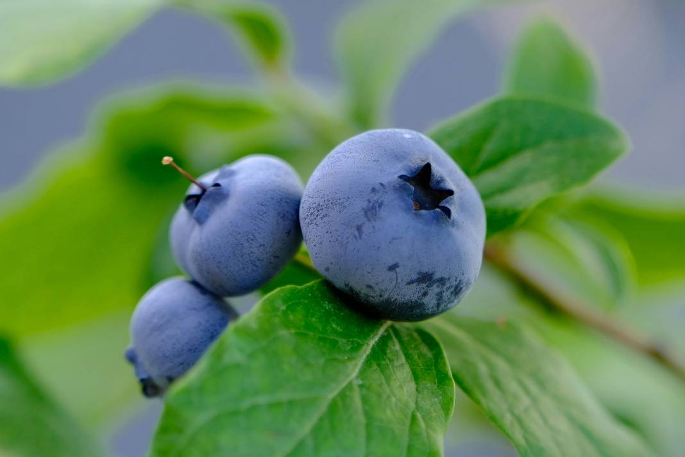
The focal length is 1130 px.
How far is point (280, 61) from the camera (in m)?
0.16
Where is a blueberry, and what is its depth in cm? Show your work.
Pixel: (394, 224)
Edges: (337, 146), (452, 305)
Size in the image = √((452 − 337)² + (305 − 146)²) = 196 px
Physical size ≈ 1.6 cm
Distance = focal length × physical size ÷ size in the image = 1130 × 1.6 ÷ 196 = 9.2 cm
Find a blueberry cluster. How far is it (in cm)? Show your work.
Pixel: (345, 233)
Edges: (140, 301), (476, 192)
Size in the image = √((476 − 140)² + (301 − 192)²) = 353 px
Physical size ≈ 2.9 cm
Distance = focal length × physical size ÷ size in the image = 1130 × 2.9 ÷ 353 = 9.3 cm
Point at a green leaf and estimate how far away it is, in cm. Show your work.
Pixel: (526, 152)
Edges: (453, 158), (626, 142)
Size in the image = √((626 − 453)² + (158 − 142)²) = 174 px
Physical size ≈ 1.7 cm
Distance = focal length × physical size ÷ size in the image = 1130 × 1.7 ÷ 174 = 11.0 cm
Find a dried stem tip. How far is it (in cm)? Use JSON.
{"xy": [181, 171], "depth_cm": 9.7}
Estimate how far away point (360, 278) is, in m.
0.09
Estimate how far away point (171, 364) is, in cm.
9.7
